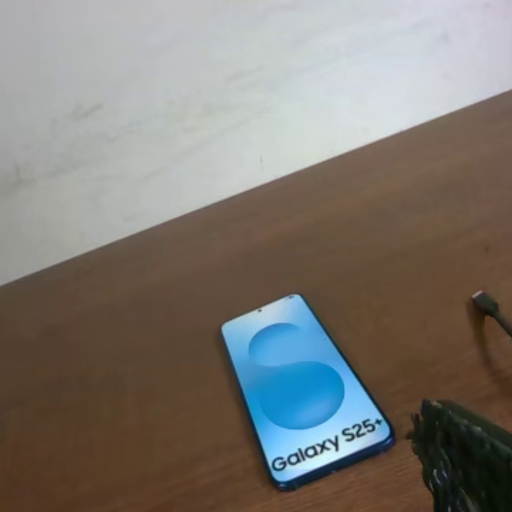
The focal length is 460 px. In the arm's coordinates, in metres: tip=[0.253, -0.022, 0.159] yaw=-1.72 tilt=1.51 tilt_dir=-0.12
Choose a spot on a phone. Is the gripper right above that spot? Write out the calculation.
Phone: pixel (320, 424)
Spot straight below the gripper: below the picture
Offset right in the picture: about 0.010 m
Offset up in the picture: about 0.126 m
Picture right, in the arm's axes = (cos(yaw), sin(yaw)) = (cos(-1.72), sin(-1.72)) = (-0.149, -0.989)
Picture up, in the arm's axes = (-sin(yaw), cos(yaw)) = (0.989, -0.149)
Move = offset right * picture right + offset up * picture up = 0.010 * (-0.149, -0.989) + 0.126 * (0.989, -0.149) = (0.123, -0.029) m
New position = tip + move = (0.253, -0.022) + (0.123, -0.029) = (0.376, -0.051) m
Distance to move = sqrt(0.123^2 + (-0.029)^2) = 0.126 m
Lined up (within 0.02 m)? 0.126 >= 0.02, so no
